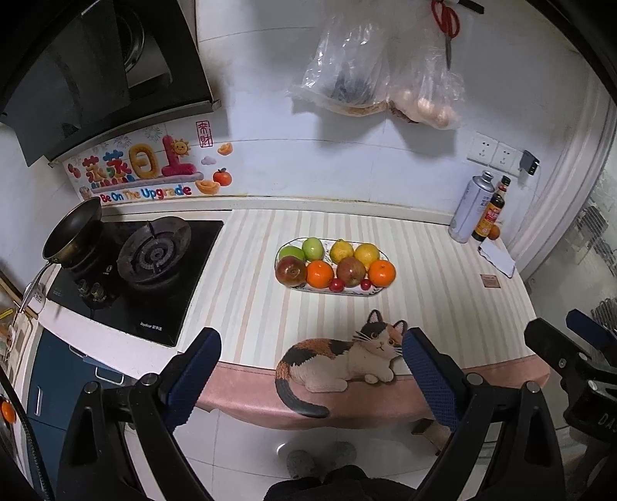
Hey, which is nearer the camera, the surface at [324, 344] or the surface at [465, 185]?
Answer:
The surface at [324, 344], it seems.
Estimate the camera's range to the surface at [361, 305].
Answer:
Maybe 51.9 cm.
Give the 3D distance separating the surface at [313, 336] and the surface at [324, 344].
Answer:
Estimated: 2.9 cm.
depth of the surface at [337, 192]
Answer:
That's 67.6 cm.
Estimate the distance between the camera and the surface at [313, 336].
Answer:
Roughly 46.9 cm from the viewpoint.
